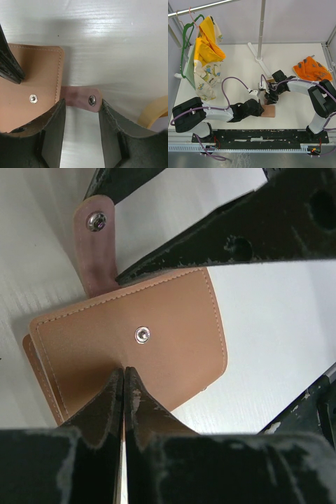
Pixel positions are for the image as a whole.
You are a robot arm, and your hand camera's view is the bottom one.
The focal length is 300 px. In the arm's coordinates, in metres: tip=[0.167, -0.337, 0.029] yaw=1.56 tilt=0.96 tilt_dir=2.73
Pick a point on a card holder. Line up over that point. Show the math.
Card holder: at (169, 342)
Where the gripper would land: (104, 369)
Offset right in the picture ≈ 0.030 m
Offset up in the picture ≈ 0.015 m
Picture right, in the arm's axes = (cos(yaw), sin(yaw)) = (cos(1.56), sin(1.56)) = (0.011, 1.000)
Picture up, in the arm's axes = (-sin(yaw), cos(yaw)) = (-1.000, 0.011)
Move = offset right · picture right + offset up · picture up = 0.030 · (0.011, 1.000) + 0.015 · (-1.000, 0.011) = (-0.015, 0.030) m
Goal = tip + move = (0.167, -0.337) + (-0.015, 0.030) = (0.152, -0.307) m
Distance to move = √((-0.015)² + 0.030²) = 0.034 m
Lined up to begin with (within 0.02 m)? 0.034 ≥ 0.02, so no
